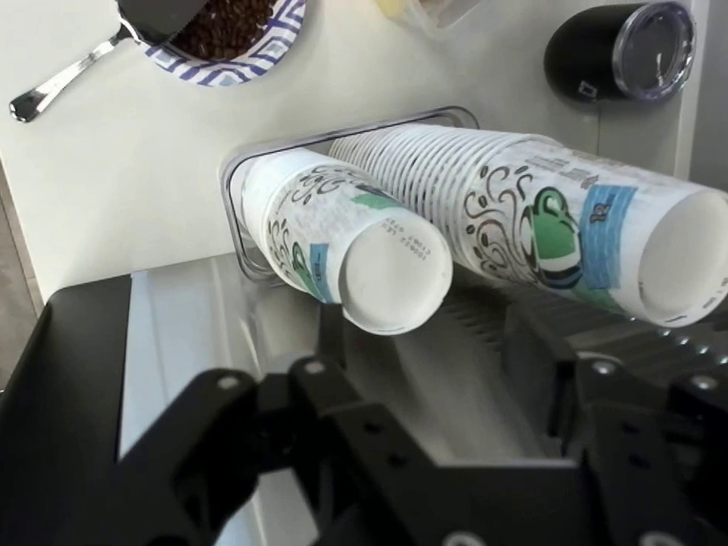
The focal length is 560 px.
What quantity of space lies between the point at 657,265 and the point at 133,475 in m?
0.227

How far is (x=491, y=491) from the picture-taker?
91 mm

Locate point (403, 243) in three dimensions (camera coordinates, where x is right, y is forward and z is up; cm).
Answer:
(1.9, 27.6, 1.4)

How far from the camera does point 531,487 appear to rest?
0.304ft

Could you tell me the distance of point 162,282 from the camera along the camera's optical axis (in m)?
0.471

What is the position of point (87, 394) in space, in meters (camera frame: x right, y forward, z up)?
(-0.162, 0.314, -0.071)

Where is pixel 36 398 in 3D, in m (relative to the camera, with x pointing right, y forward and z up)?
(-0.192, 0.313, -0.074)

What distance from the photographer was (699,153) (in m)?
0.558

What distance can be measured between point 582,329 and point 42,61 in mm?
444

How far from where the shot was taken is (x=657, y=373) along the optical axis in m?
0.291

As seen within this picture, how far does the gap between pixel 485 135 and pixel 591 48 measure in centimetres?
23.8

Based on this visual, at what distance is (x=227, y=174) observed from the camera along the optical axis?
41.7 centimetres

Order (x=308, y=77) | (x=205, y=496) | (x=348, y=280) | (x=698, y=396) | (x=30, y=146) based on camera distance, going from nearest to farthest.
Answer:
(x=205, y=496) < (x=698, y=396) < (x=348, y=280) < (x=30, y=146) < (x=308, y=77)

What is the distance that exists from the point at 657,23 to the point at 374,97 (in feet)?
0.798

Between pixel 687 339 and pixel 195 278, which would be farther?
pixel 195 278

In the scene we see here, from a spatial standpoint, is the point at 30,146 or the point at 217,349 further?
the point at 30,146

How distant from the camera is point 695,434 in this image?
0.118m

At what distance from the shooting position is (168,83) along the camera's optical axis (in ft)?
1.525

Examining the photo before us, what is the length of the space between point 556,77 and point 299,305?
14.17 inches

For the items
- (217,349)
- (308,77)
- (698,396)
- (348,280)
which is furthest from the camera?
(308,77)

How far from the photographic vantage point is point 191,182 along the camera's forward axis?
49.5 centimetres

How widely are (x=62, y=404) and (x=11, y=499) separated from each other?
7.6cm

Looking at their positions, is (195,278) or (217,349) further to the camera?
(195,278)
